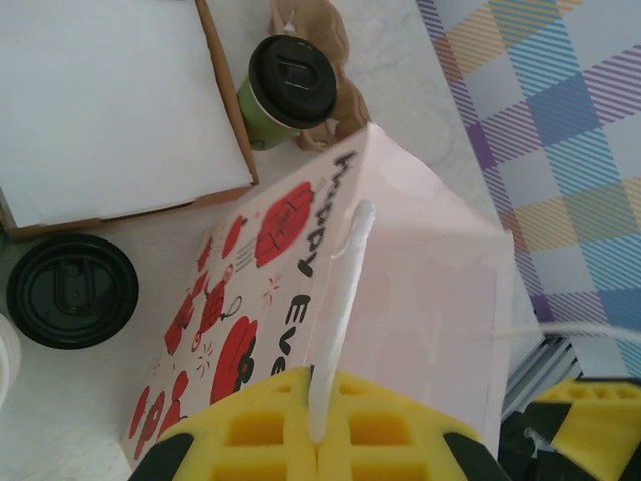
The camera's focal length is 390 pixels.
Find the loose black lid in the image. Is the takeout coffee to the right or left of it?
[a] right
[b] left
[a] right
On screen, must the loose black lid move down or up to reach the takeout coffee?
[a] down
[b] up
[b] up
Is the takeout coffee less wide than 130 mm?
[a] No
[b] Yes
[b] Yes
